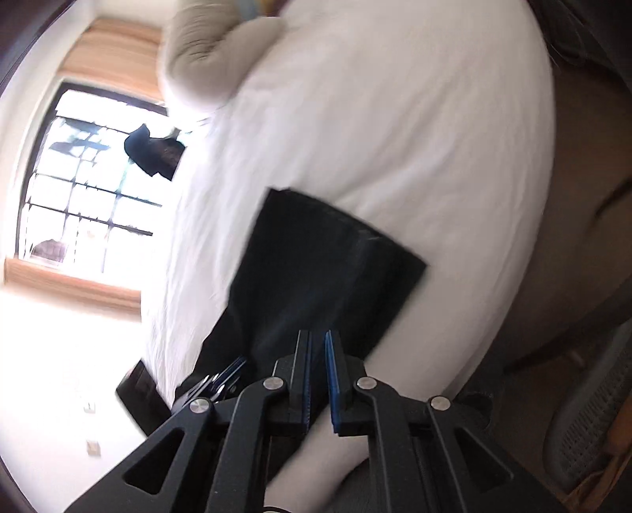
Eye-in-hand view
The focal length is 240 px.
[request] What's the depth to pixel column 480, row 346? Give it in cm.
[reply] 13.5
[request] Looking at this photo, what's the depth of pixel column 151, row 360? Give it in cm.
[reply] 73.9
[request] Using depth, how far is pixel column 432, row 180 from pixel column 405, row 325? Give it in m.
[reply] 0.118
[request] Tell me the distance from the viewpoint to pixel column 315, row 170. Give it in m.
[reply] 0.278
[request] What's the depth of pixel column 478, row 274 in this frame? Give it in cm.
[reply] 13.9
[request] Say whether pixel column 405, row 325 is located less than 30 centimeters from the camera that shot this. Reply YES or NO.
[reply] YES.
